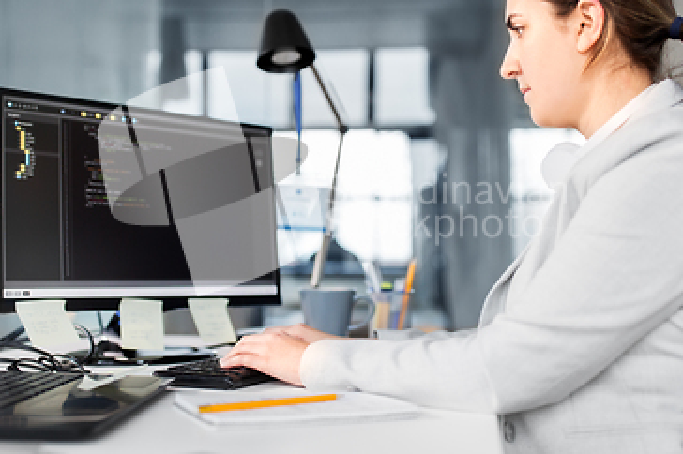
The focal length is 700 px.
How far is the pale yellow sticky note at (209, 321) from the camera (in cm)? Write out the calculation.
Edge pixels: (188, 299), (235, 342)
Real span across the line of sight ≈ 10.7 cm
Span in the image = √((235 - 188)² + (342 - 299)²) = 64 px
Distance = focal length × real span / span in the image = 700 × 10.7 / 64 = 117.0 cm
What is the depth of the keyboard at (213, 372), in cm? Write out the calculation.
Edge pixels: (155, 372), (273, 378)
Real span across the line of sight ≈ 13.9 cm
Span in the image = √((273 - 155)² + (378 - 372)²) = 118 px
Distance = focal length × real span / span in the image = 700 × 13.9 / 118 = 82.5 cm
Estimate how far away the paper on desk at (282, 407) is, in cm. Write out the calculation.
Edge pixels: (183, 410), (401, 401)
Real span across the line of sight ≈ 19.9 cm
Span in the image = √((401 - 183)² + (410 - 401)²) = 218 px
Distance = focal length × real span / span in the image = 700 × 19.9 / 218 = 63.9 cm
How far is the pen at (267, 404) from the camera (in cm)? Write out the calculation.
Edge pixels: (197, 410), (337, 397)
Real span across the line of sight ≈ 13.2 cm
Span in the image = √((337 - 197)² + (410 - 397)²) = 141 px
Distance = focal length × real span / span in the image = 700 × 13.2 / 141 = 65.5 cm
